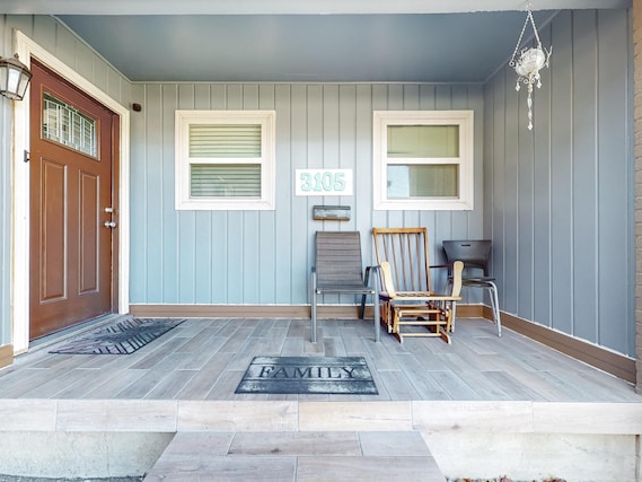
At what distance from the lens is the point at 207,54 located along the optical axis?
108 inches

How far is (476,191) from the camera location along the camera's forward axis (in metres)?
3.37

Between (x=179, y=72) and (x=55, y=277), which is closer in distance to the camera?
(x=55, y=277)

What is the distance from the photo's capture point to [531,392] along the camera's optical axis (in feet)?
5.39

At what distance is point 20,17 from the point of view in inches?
78.0

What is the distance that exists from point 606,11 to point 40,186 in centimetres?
376

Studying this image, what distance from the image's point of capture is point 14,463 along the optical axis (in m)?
1.54

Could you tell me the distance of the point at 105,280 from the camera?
2993 millimetres

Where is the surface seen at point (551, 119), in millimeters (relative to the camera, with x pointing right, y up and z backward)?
(1639, 871, -2410)

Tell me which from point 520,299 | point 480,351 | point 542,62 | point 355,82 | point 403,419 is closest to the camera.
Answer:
point 403,419

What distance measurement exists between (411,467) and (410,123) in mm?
3004

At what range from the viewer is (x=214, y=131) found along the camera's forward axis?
331cm

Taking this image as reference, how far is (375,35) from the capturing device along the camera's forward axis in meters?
2.52

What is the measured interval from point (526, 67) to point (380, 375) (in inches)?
76.7

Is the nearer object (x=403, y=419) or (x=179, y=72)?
(x=403, y=419)

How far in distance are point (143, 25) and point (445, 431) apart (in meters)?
3.18

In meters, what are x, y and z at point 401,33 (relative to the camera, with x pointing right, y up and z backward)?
(0.60, 1.57, -2.50)

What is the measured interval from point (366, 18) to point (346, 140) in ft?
3.77

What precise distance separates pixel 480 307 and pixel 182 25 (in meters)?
3.60

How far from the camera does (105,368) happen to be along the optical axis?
6.10 ft

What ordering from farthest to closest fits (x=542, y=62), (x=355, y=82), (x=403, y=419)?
(x=355, y=82), (x=542, y=62), (x=403, y=419)

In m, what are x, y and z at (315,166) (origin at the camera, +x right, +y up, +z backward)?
(-0.06, 0.75, -3.31)

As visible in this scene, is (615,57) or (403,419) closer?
(403,419)
